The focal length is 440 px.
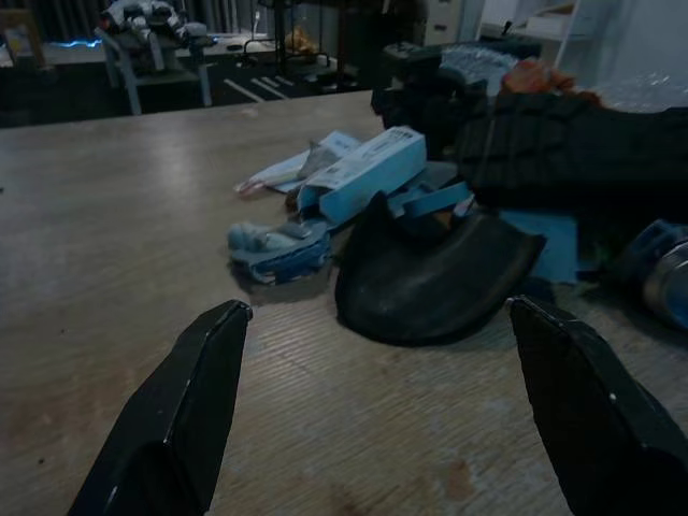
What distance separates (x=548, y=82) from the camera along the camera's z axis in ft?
1.240

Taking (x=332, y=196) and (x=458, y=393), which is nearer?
(x=458, y=393)

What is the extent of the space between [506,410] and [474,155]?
0.178 metres

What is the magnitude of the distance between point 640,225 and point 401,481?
0.228 meters

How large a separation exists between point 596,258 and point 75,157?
1.495 feet

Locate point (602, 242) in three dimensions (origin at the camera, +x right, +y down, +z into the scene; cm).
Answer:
(16.7, -1.0, 29.0)

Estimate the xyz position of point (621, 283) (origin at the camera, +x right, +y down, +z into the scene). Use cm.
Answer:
(16.8, 1.6, 27.2)

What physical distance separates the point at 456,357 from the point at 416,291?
45 mm

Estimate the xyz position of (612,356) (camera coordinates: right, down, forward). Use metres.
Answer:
(0.047, 0.018, 0.079)

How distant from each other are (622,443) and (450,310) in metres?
0.178

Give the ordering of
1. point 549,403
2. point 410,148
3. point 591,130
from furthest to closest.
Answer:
point 410,148 → point 591,130 → point 549,403

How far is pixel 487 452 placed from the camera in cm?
18.5

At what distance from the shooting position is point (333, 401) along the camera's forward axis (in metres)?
0.203

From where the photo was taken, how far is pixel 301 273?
0.918ft

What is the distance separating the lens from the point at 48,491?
16.5cm

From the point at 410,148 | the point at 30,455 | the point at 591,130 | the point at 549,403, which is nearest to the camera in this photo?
the point at 549,403

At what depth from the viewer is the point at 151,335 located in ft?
0.763

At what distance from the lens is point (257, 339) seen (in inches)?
9.19

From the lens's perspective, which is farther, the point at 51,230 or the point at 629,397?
the point at 51,230

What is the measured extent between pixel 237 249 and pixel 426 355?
0.449ft

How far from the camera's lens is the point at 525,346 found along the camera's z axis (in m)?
0.102

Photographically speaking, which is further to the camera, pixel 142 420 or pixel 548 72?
pixel 548 72

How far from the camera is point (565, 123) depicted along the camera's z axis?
0.305 meters
